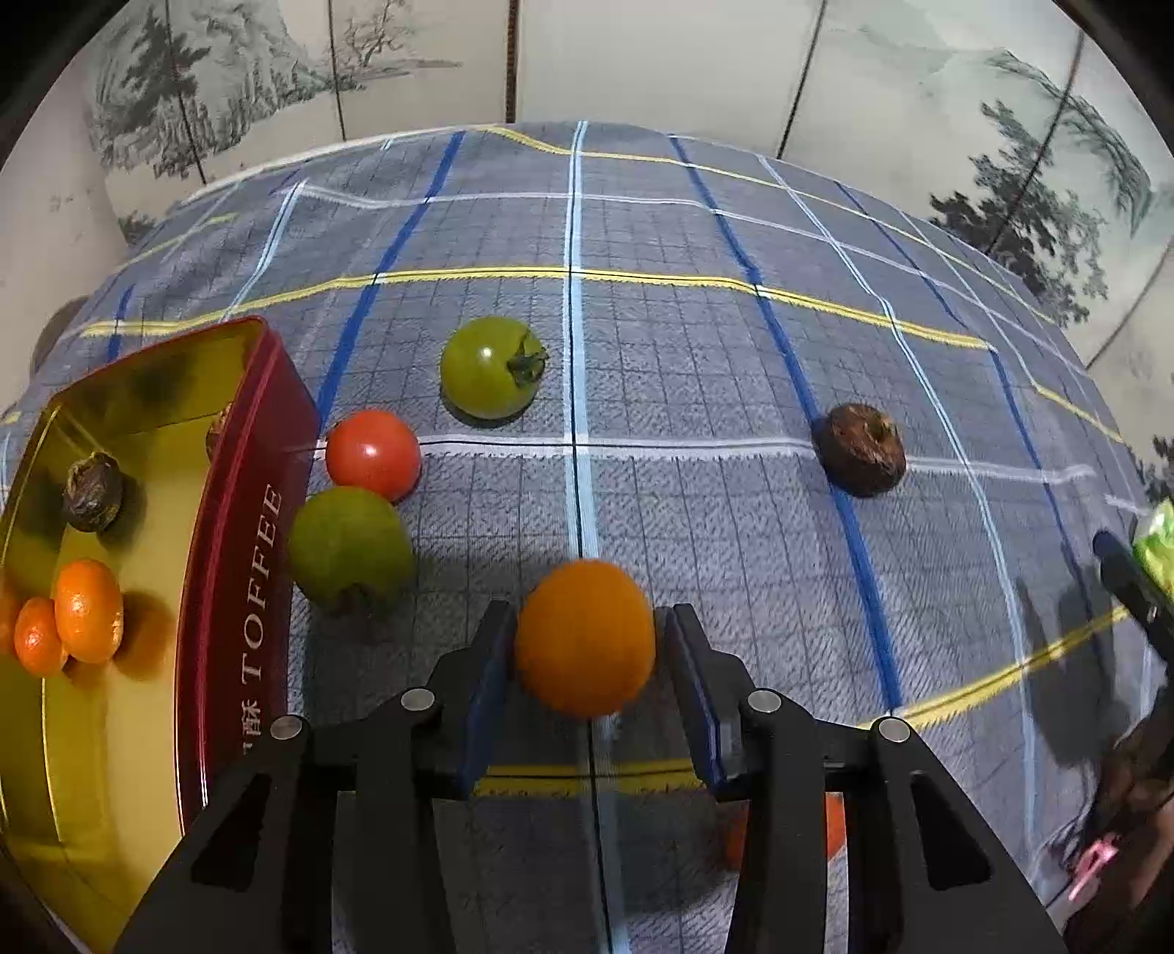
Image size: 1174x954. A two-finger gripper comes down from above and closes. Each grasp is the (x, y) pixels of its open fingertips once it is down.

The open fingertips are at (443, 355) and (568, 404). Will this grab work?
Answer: Yes

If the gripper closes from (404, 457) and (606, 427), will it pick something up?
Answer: No

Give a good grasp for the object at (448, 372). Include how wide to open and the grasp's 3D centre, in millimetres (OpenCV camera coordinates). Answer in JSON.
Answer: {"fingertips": [[416, 400], [577, 378]], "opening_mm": 59, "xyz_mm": [-33, -39, 157]}

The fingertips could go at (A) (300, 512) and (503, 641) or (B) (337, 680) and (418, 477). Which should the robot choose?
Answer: B

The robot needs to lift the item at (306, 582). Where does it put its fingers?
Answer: [[342, 673], [390, 478]]

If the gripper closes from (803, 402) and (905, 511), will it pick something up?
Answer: Yes

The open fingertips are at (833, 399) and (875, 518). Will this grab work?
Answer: Yes

